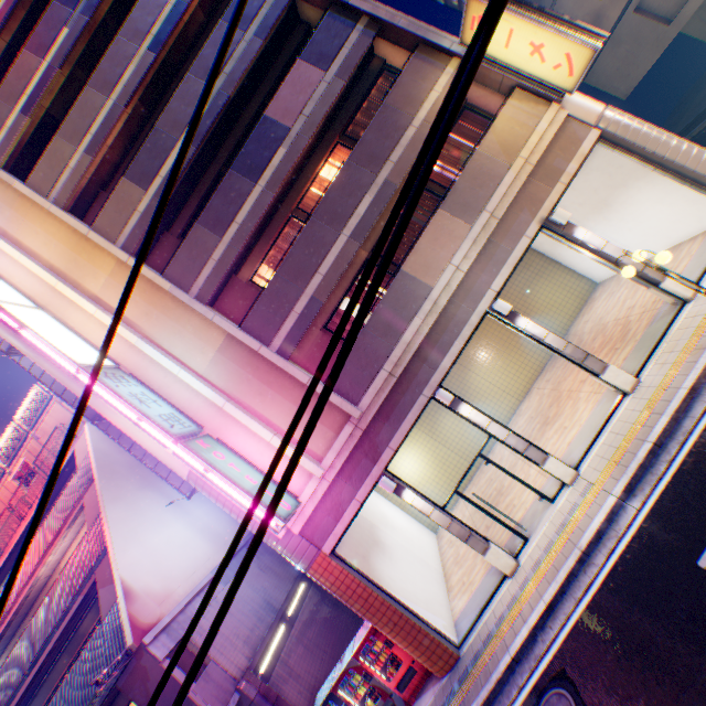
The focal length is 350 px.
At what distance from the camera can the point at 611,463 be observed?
8297mm

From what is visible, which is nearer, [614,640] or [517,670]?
[614,640]

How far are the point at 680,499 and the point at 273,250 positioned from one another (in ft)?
40.5

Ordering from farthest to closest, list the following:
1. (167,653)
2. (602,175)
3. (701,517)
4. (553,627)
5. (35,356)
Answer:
(35,356), (602,175), (167,653), (553,627), (701,517)

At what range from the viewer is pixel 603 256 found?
382 inches

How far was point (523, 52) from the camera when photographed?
29.4 ft

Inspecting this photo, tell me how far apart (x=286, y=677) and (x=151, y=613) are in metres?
4.71

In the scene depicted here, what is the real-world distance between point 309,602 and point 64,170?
61.2ft

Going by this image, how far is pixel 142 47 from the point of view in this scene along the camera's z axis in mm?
11836

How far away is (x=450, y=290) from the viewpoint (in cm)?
991

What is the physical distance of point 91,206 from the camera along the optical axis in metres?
13.1

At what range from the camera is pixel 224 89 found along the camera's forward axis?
37.0 ft

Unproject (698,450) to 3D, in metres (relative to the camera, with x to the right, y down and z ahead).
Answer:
(6.52, 1.84, 6.66)

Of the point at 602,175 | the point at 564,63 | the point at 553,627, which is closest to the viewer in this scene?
the point at 553,627

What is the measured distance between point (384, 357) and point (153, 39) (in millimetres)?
13161

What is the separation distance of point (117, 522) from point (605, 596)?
584 inches

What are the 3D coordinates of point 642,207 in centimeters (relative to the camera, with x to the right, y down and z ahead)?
(915, -458, 1116)

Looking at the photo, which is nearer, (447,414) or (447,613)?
(447,613)

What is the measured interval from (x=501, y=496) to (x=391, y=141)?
12279 millimetres

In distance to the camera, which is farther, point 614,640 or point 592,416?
point 592,416

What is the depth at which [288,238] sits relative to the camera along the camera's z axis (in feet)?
40.6

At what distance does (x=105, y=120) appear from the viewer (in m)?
11.8

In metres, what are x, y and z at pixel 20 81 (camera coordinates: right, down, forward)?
(-11.73, -9.59, 12.45)
